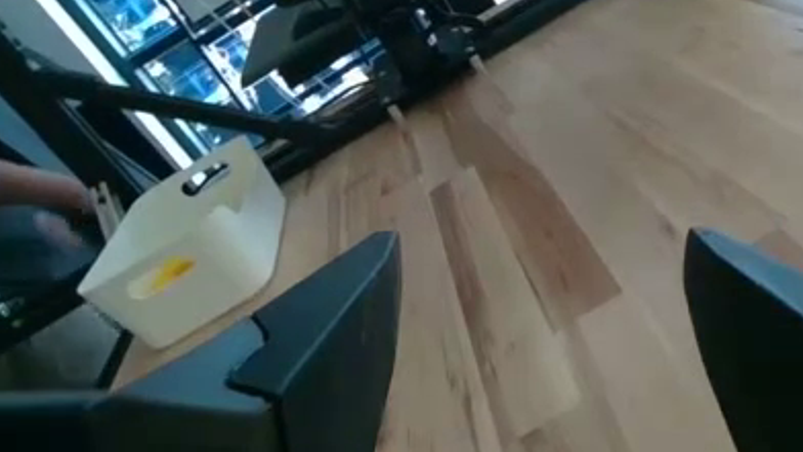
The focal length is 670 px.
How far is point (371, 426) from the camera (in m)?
0.088
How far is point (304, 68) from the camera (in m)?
1.075
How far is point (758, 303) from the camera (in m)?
0.081
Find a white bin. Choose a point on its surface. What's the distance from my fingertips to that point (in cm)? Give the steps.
Where the fingertips would meet: pixel (552, 257), depth ≈ 10.9 cm
White bin: pixel (185, 262), depth ≈ 53.2 cm
Ahead = object depth − fingertip depth = 53.2 − 10.9 = 42.3 cm
Right of the fingertips ≈ -25.3 cm
Down from the fingertips ≈ 7.7 cm
Straight-line distance = √(ahead² + right² + down²) = √(42.3² + (-25.3)² + 7.7²) = 49.9 cm
